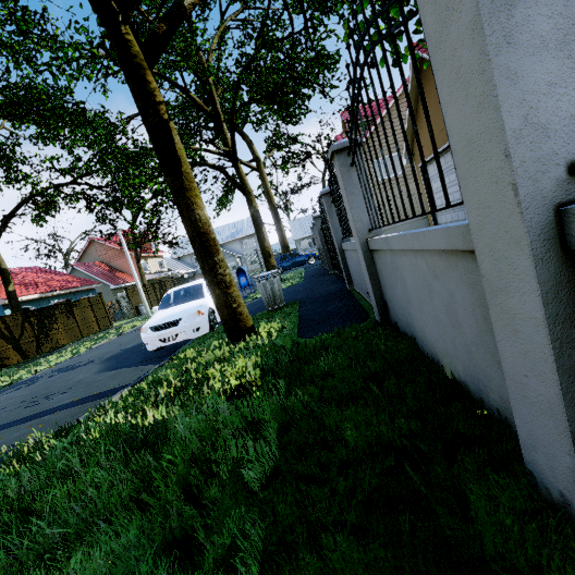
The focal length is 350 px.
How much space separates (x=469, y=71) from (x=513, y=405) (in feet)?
4.59

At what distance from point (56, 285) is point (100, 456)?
29.7 metres

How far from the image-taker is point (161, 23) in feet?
17.8

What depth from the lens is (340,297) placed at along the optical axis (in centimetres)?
780

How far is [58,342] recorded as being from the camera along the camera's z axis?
19855 millimetres

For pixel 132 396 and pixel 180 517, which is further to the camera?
pixel 132 396

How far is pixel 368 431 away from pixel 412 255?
1506 mm

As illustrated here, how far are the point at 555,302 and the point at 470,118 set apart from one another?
719 millimetres

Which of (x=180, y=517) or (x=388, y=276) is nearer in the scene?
(x=180, y=517)

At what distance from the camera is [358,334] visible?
484 centimetres

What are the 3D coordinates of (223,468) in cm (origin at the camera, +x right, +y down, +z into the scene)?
(-41, 116, 218)

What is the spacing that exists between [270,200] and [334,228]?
86.2 feet

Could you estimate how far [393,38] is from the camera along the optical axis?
224 centimetres

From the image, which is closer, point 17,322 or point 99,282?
point 17,322

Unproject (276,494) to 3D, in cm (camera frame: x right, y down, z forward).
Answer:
(-7, 119, 194)

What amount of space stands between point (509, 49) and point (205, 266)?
5.20 metres

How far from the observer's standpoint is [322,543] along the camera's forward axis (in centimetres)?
160

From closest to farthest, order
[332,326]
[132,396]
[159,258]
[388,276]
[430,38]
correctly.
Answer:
1. [430,38]
2. [388,276]
3. [132,396]
4. [332,326]
5. [159,258]

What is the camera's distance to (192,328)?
26.6 ft

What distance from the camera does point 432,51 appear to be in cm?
145

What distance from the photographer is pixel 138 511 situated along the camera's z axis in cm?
216

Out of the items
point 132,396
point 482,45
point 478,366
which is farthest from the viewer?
point 132,396

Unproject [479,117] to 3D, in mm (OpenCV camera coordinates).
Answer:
(672, -593, 1250)
